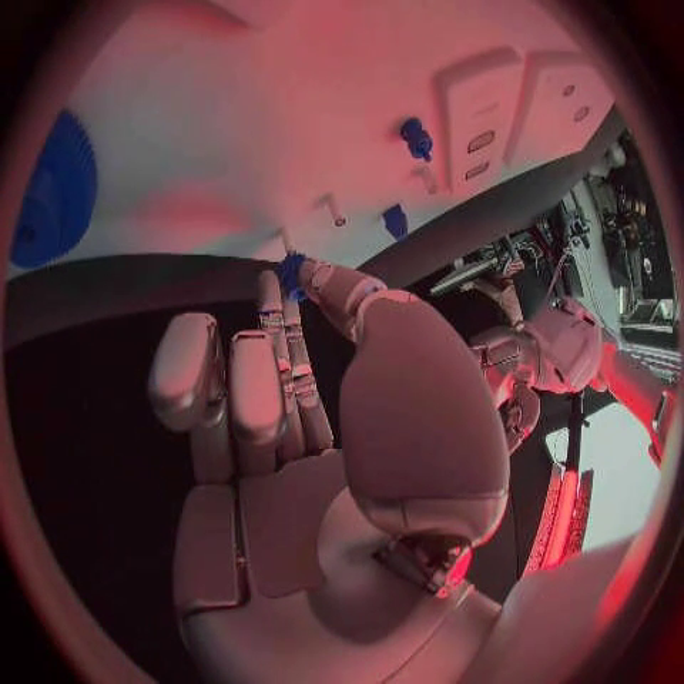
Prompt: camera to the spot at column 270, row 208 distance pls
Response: Estimated at 11.0 centimetres.

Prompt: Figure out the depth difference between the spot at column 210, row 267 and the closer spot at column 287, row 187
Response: My estimate is 4.6 centimetres.

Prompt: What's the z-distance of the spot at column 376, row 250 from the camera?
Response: 25.0 centimetres.

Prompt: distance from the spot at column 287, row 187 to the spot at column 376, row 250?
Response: Roughly 17.5 centimetres.

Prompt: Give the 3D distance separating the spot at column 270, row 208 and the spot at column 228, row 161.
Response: Close to 4.4 centimetres.

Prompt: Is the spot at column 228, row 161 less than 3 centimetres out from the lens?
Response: No

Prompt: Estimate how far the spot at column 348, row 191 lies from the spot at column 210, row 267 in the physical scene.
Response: roughly 12.8 centimetres

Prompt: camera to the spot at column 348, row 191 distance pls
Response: Around 12.4 centimetres.

